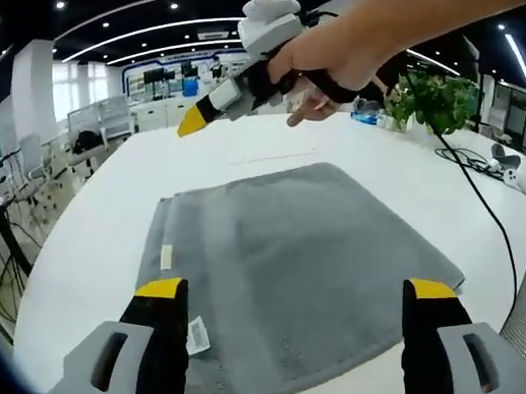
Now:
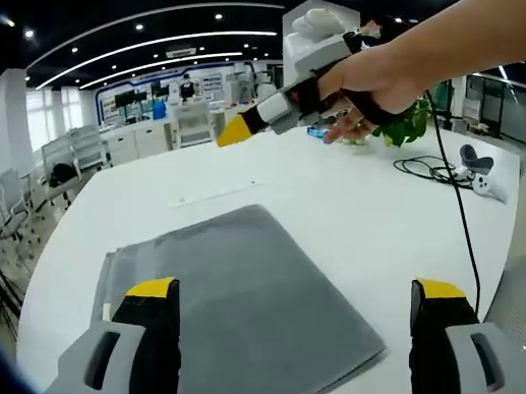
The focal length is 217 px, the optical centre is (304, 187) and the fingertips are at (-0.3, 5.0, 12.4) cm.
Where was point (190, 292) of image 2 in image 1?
[267, 235]
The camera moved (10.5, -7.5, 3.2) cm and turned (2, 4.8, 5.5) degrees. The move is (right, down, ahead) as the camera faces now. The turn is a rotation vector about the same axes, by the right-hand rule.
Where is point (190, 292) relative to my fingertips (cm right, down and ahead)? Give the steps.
Match in image 1: (267, 235)
Lens distortion: too large to triangulate
Depth by eye ≈ 25.1 cm
Right of the camera ≈ -16.3 cm
Down from the camera ≈ 15.0 cm
Offset = (right, down, depth) - fingertips = (-16.3, 15.0, 25.1) - (-0.3, 5.0, 12.4) = (-16.0, 10.0, 12.7) cm
Between the fingers? no
